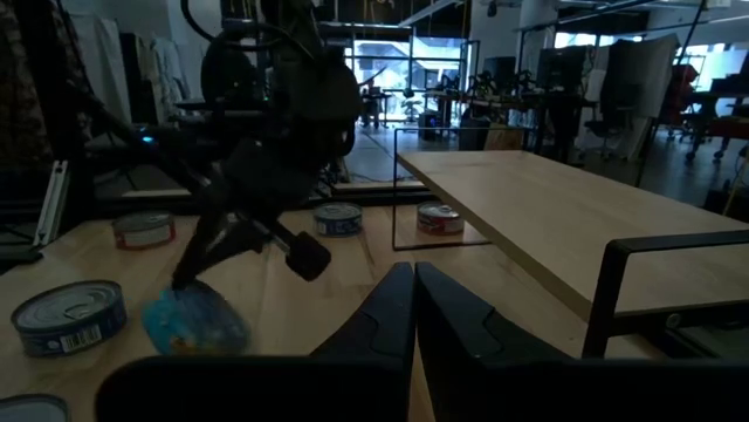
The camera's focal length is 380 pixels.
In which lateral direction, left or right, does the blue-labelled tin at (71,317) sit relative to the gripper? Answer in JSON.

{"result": "left"}

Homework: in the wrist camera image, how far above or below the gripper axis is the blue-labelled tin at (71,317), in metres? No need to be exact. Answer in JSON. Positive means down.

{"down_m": 0.16}

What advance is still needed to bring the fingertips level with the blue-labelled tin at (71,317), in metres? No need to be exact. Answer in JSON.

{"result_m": 0.20}

